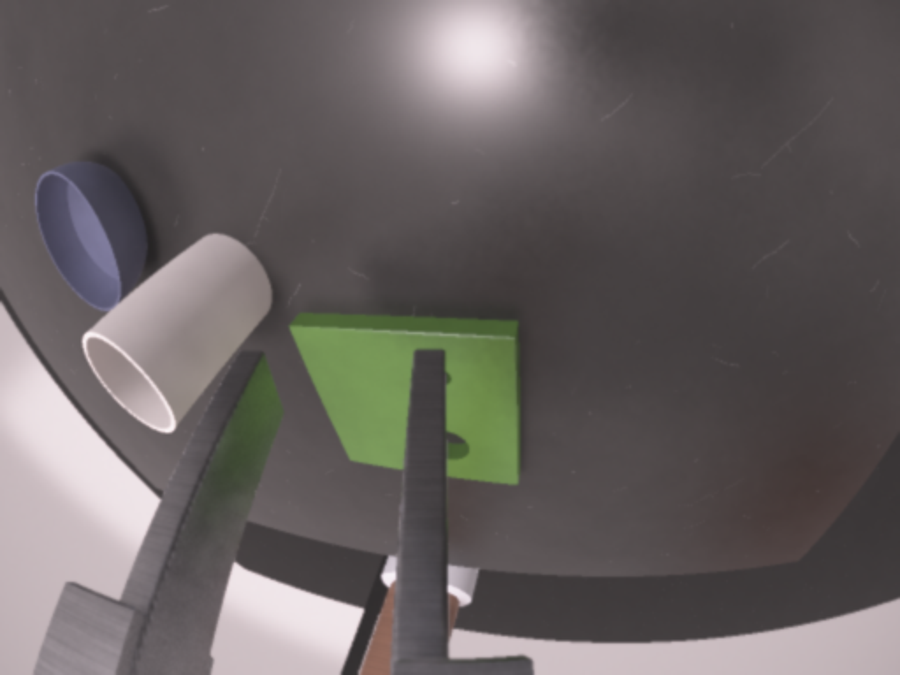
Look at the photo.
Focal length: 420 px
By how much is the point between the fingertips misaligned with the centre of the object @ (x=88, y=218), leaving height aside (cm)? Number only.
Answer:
18.1
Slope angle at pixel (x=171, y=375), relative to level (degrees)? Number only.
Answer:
90
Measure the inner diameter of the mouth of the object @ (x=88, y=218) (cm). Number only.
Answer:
8.3
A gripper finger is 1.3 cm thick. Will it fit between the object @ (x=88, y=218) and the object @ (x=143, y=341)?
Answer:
Yes.
